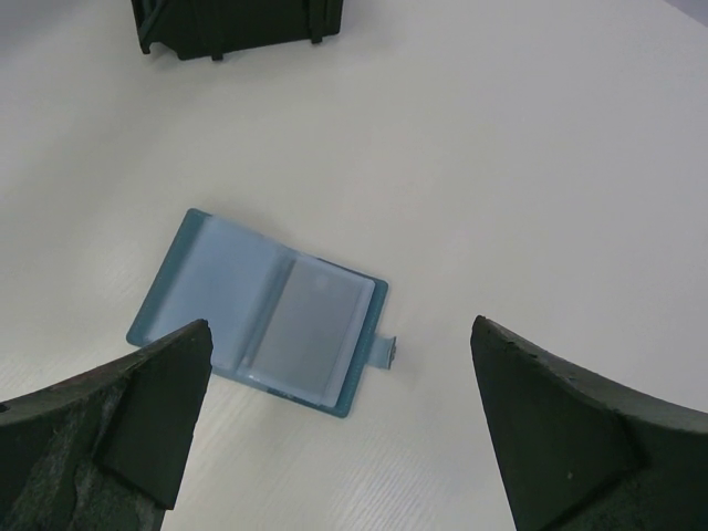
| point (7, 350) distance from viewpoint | 11.2 in |
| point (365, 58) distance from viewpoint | 15.5 in |
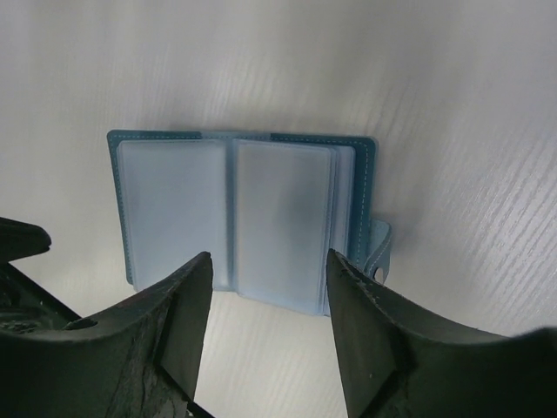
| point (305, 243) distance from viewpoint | 7.3 in |
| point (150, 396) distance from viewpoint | 2.9 in |
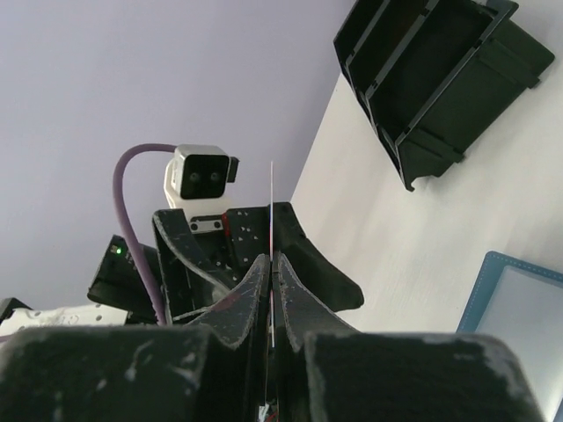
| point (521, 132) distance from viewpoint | 12.2 in |
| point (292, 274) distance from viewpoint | 4.6 in |
